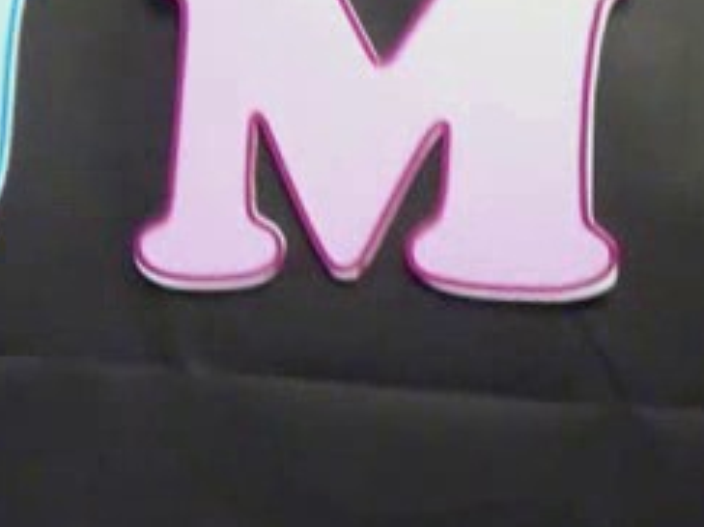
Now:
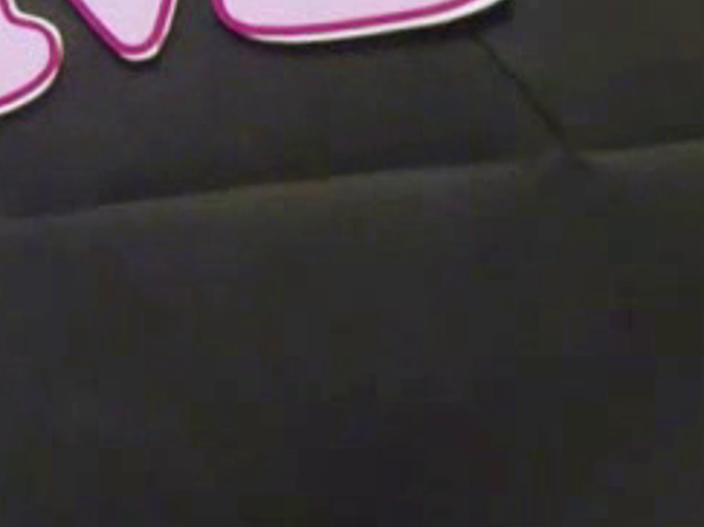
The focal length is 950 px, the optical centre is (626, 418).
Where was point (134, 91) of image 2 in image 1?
[330, 299]
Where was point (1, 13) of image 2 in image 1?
[244, 210]
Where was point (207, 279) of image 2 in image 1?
[344, 449]
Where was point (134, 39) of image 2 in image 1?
[342, 261]
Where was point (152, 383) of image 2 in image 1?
[277, 518]
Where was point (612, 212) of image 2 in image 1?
[646, 449]
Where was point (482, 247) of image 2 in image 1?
[550, 461]
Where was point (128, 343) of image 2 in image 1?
[268, 484]
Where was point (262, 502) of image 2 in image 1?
out of view
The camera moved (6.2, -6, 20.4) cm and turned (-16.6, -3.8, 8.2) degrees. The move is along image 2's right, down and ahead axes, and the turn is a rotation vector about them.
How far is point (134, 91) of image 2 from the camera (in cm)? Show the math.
In image 1: (330, 299)
Lens distortion: too large to triangulate
Estimated depth ≈ 44.1 cm
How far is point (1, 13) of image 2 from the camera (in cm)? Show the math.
In image 1: (244, 210)
Lens distortion: too large to triangulate
Estimated depth ≈ 39.5 cm
